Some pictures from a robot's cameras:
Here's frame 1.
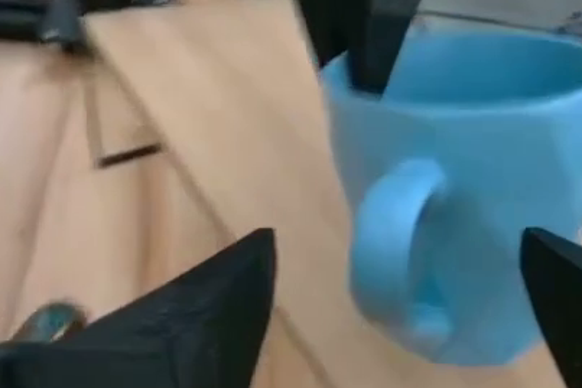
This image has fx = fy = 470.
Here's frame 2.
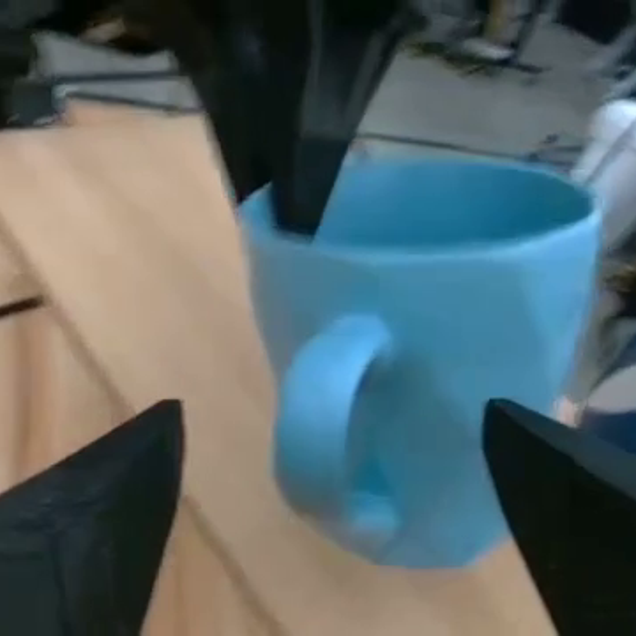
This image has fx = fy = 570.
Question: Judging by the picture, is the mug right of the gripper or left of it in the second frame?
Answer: right

